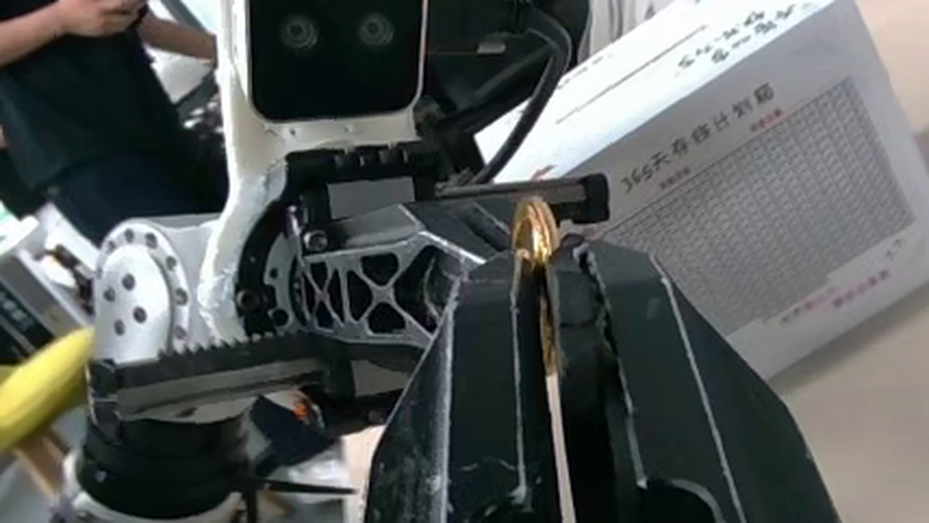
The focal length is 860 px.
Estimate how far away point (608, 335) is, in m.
0.075
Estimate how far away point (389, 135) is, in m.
0.205
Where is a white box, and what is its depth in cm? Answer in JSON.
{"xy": [734, 161], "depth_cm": 37.2}
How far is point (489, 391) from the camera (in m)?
0.069
